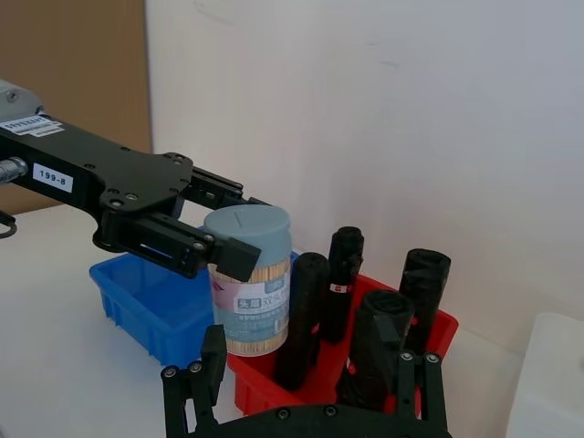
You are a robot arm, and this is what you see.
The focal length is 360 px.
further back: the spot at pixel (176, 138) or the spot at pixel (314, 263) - The spot at pixel (176, 138).
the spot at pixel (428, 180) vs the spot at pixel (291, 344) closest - The spot at pixel (291, 344).
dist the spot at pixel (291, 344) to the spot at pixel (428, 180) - 307 mm.
